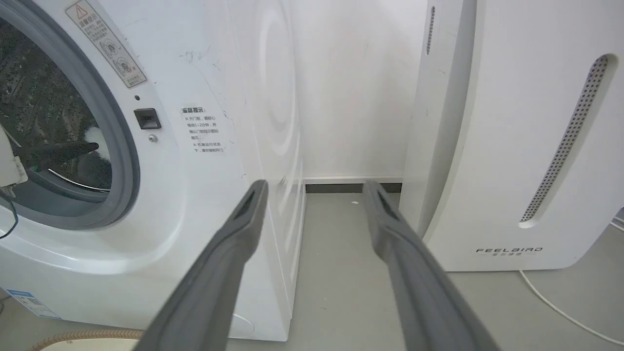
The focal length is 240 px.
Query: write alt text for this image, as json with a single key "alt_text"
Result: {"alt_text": "view past two dark gripper fingers of a white front-loading washing machine on the left and a white appliance with a perforated slot on the right"}
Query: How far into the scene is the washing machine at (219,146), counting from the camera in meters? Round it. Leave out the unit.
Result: 0.24
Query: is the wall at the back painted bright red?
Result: no, the wall at the back is white.
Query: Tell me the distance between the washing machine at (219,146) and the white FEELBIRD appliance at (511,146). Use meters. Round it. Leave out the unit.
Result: 0.44
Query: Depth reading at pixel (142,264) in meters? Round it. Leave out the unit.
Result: 0.36
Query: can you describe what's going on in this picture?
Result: a gripper's two dark fingers point towards a gap between two white appliances on a grey floor. on the left is a front-loading washing machine with its round opening partly in view, and something dark is reaching in front of it. on the right is a tall white unit with a long perforated slot, and a white wall is behind them.
